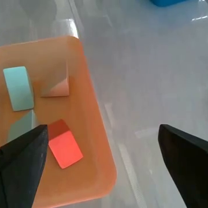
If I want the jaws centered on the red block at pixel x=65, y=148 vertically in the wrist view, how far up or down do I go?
Down 67 mm.

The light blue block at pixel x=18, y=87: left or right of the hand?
Left.

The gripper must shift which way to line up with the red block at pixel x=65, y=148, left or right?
Left.

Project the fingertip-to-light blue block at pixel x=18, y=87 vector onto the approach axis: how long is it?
142 mm.

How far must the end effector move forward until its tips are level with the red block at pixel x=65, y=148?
87 mm.

